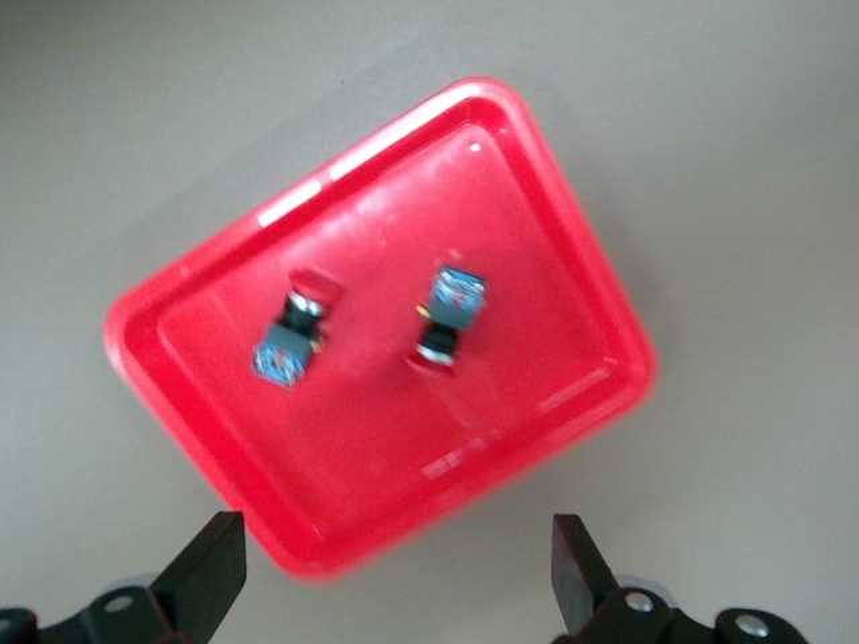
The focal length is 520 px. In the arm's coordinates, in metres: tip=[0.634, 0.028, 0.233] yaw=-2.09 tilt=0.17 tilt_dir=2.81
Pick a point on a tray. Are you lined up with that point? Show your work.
Tray: pixel (403, 443)
Where the gripper would land: (409, 331)
Offset right in the image ~ -0.008 m
Offset up in the image ~ -0.091 m
Image right, in the arm's axes = (cos(yaw), sin(yaw)) = (cos(-2.09), sin(-2.09)) = (-0.496, -0.868)
Image up, in the arm's axes = (-sin(yaw), cos(yaw)) = (0.868, -0.496)
Move = offset right * image right + offset up * image up = -0.008 * (-0.496, -0.868) + (-0.091) * (0.868, -0.496) = (-0.075, 0.052) m
Target = tip + move = (0.634, 0.028) + (-0.075, 0.052) = (0.559, 0.080) m
Length of the move = sqrt((-0.075)**2 + 0.052**2) = 0.091 m
Lined up (within 0.02 m)? 0.091 >= 0.02, so no
